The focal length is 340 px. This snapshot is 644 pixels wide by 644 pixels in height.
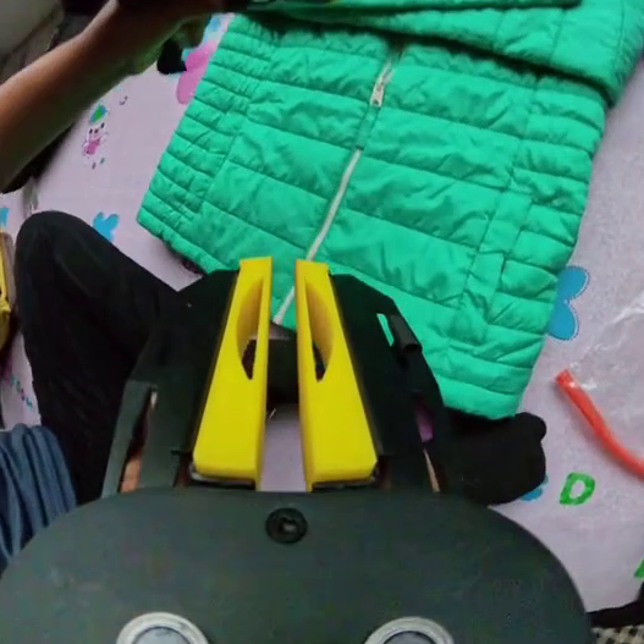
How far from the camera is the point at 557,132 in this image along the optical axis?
205 mm

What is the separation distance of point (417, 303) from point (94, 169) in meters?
0.534

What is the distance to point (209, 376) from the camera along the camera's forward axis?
75mm

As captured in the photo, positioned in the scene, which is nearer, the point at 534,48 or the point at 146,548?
the point at 146,548

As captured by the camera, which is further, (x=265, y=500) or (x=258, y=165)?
(x=258, y=165)

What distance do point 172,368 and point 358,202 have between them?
0.791 ft

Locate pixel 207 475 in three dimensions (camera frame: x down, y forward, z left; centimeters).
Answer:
(3.1, 6.2, 2.1)

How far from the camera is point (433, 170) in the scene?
252 millimetres

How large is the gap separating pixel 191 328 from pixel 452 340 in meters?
0.210

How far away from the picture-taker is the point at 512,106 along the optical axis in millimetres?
220

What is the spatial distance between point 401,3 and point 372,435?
34.5 centimetres

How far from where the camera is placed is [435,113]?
0.246m

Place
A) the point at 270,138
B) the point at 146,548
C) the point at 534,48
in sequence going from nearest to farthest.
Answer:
1. the point at 146,548
2. the point at 534,48
3. the point at 270,138

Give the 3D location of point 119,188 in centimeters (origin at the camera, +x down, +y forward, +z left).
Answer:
(-18.5, 41.7, 29.6)

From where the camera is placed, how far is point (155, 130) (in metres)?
0.389

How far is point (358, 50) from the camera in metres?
0.268

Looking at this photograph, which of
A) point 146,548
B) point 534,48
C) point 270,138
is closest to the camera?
point 146,548

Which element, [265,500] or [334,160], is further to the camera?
[334,160]

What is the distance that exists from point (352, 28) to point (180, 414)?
374 millimetres

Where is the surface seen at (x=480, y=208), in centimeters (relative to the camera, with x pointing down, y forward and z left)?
(-8.2, 24.0, -12.4)

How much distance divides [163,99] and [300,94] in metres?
0.246

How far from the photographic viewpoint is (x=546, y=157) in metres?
0.212

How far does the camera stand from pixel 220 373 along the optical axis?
0.251 ft
